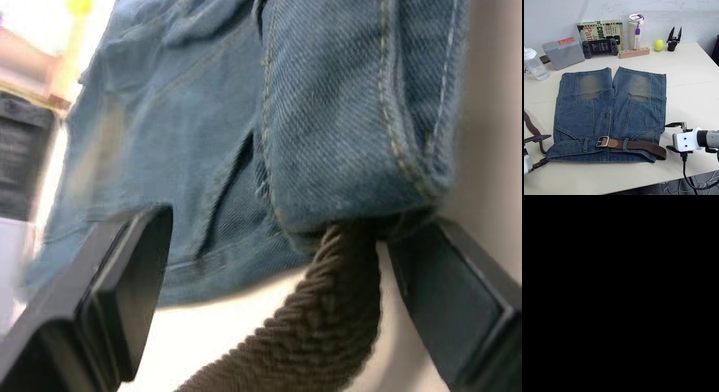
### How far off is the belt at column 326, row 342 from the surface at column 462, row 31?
Straight line: 74 mm.

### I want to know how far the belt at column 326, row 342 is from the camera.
About 68 mm from the camera.

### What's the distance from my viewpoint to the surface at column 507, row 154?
The surface at column 507, row 154 sits about 90 mm away.

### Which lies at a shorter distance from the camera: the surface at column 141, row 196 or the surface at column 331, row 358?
The closer one is the surface at column 331, row 358.

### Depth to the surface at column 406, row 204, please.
Close to 62 mm.

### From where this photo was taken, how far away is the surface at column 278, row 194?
Close to 80 mm.

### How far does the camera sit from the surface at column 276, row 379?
The depth is 69 mm.

